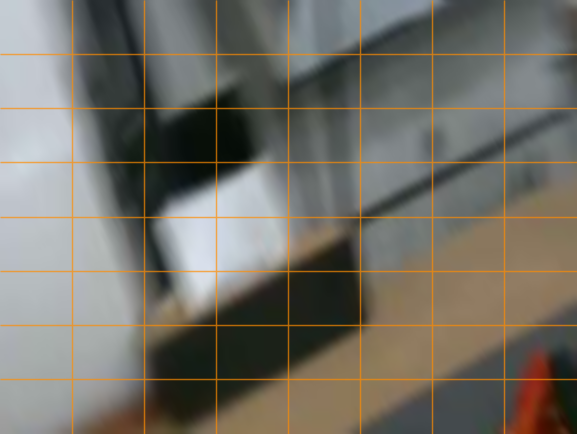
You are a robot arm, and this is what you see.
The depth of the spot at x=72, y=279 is 75.7 cm.
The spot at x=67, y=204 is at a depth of 74.3 cm.
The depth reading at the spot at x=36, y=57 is 72.4 cm.
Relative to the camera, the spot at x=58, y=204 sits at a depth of 74.1 cm.
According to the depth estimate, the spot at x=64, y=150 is 73.4 cm from the camera.
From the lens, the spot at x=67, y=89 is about 73.0 cm away.
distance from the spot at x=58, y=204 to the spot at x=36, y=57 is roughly 11.5 cm
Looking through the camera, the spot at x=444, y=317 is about 64.7 cm away.
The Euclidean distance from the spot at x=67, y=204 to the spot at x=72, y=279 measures 6.3 cm.
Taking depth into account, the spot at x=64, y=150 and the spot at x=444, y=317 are 40.2 cm apart.
